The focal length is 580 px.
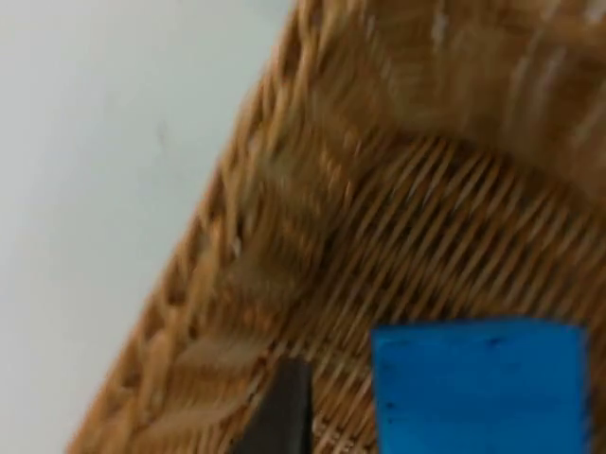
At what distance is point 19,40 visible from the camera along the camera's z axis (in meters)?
0.22

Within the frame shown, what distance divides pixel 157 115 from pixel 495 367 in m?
0.15

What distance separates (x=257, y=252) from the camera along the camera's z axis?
169 mm

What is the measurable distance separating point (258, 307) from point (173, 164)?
0.07 m

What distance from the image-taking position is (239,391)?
201 millimetres

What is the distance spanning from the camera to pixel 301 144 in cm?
16.6

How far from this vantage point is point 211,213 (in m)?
0.15

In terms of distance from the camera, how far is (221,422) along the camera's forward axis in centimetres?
20.2

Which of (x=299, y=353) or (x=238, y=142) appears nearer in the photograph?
(x=238, y=142)

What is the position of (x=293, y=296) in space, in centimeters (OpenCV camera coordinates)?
(-0.3, 1.9, 20.1)

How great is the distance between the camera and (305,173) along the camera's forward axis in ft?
0.57

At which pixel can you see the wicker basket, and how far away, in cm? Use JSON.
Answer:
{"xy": [237, 283], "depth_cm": 16.8}

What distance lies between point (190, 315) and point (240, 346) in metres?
0.04

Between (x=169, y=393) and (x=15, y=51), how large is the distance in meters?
0.14

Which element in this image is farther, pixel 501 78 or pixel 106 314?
pixel 106 314

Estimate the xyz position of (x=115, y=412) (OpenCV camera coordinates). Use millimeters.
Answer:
(-51, 46, 158)

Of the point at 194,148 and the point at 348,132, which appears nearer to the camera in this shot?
the point at 348,132

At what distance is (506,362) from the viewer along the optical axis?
147 millimetres
